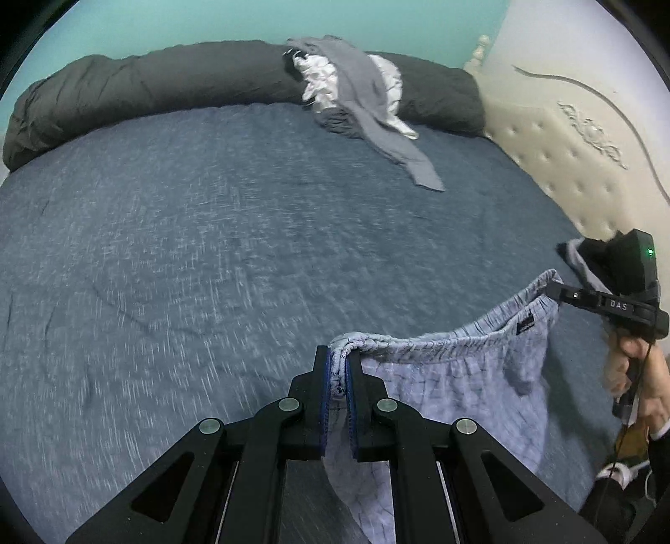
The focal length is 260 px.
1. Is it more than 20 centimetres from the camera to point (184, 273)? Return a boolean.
true
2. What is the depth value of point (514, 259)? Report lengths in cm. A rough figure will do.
roughly 44 centimetres
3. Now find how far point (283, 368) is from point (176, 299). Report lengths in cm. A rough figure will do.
roughly 13 centimetres
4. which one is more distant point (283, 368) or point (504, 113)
point (504, 113)
